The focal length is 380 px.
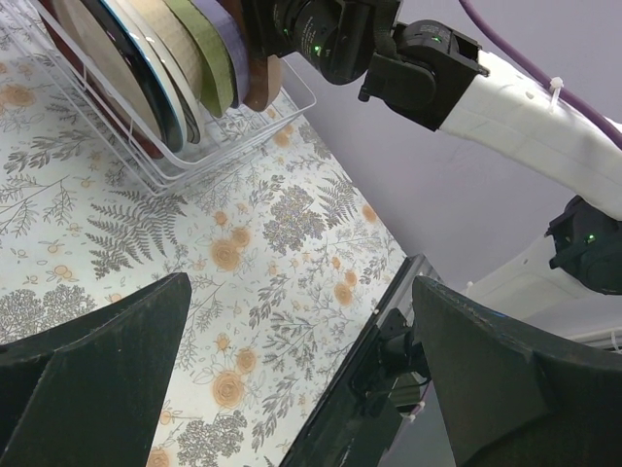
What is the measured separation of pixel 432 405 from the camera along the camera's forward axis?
26.37 inches

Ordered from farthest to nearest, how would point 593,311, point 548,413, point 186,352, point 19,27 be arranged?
point 593,311 → point 19,27 → point 186,352 → point 548,413

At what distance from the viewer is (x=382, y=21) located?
281 millimetres

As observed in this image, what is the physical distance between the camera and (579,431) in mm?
62

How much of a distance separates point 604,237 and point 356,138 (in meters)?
0.52

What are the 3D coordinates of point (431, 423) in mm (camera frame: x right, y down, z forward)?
(220, 319, 647)

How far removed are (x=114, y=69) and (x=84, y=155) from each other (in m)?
0.14

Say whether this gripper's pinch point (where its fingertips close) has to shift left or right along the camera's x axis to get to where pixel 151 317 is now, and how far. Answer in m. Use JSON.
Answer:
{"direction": "left", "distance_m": 0.044}

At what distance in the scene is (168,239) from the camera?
1.559 ft

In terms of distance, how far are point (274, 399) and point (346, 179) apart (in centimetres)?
46.2

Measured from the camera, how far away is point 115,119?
0.41 metres

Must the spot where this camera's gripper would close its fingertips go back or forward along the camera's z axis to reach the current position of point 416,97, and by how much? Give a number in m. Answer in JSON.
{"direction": "forward", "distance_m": 0.146}

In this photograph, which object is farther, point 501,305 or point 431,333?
point 501,305

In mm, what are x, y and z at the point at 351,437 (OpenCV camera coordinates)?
(67, 278, 527)

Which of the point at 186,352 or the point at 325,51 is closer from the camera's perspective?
the point at 325,51

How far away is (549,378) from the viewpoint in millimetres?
67

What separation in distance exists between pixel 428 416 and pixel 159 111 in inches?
24.55

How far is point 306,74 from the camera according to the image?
78.3 centimetres

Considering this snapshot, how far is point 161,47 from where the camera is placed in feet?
1.19

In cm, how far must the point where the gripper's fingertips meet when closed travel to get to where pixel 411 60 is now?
21.8

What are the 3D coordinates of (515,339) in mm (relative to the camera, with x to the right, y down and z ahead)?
(47, 23, 84)

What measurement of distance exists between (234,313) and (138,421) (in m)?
0.39

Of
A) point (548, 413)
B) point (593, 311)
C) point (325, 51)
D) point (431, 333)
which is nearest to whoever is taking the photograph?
point (548, 413)

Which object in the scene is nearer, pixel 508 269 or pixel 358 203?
pixel 508 269

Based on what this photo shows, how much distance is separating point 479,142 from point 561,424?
0.29 m

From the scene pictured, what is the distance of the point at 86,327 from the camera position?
0.292 feet

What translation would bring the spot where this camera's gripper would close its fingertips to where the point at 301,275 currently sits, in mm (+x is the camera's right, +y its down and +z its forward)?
(-1, 42, 446)
